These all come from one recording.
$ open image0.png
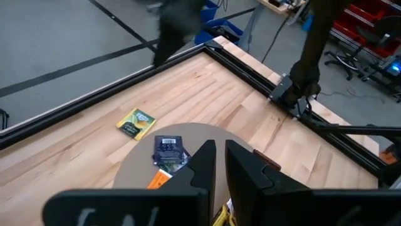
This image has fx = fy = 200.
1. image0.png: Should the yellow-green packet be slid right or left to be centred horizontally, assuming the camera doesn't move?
right
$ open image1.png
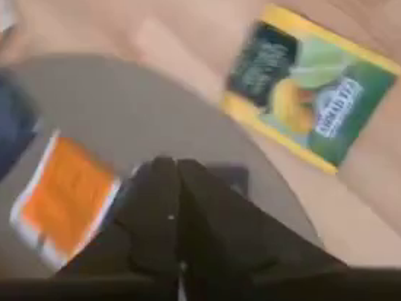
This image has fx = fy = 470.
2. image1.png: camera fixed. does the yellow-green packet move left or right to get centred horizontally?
left
